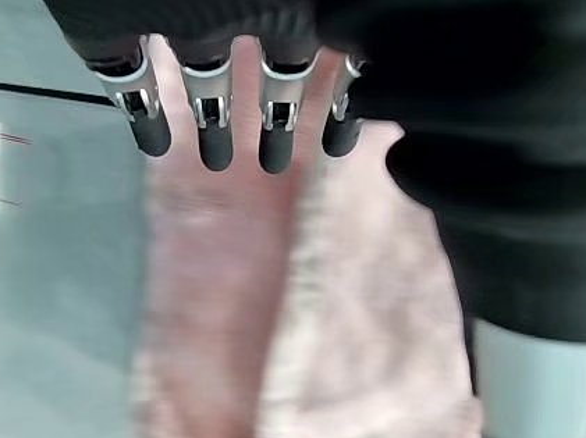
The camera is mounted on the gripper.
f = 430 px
Looking at pixel x=291, y=38 and pixel x=457, y=390, the one further back is pixel x=457, y=390.
Of pixel x=45, y=390 and pixel x=578, y=358, the one farther from the camera is pixel x=45, y=390.
In this image, the depth of pixel x=492, y=337 is roughly 3.0 inches.
The z-distance from the camera to pixel x=184, y=54 is 4.3 inches.
